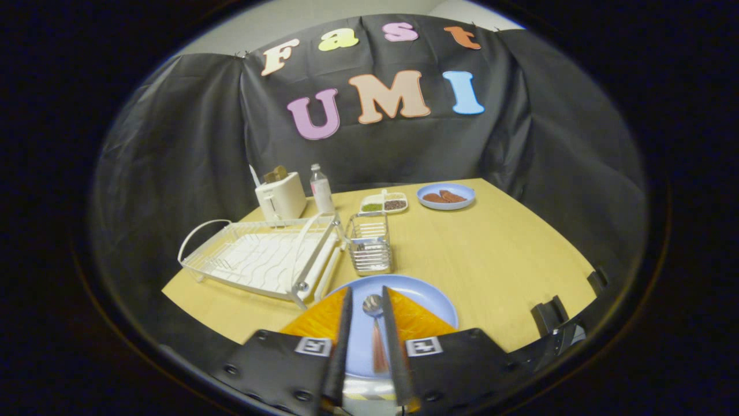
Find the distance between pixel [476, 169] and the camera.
Approximately 82.4 centimeters.
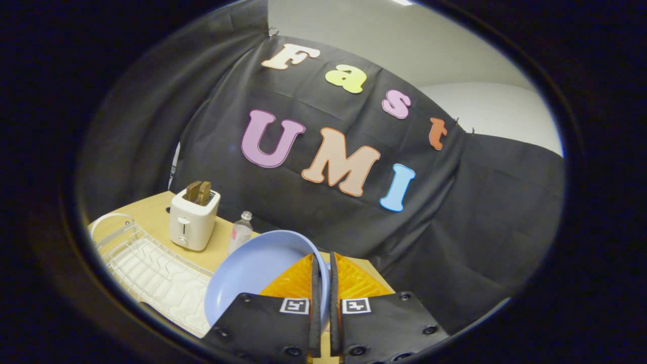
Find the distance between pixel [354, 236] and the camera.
Approximately 90.7 centimeters.
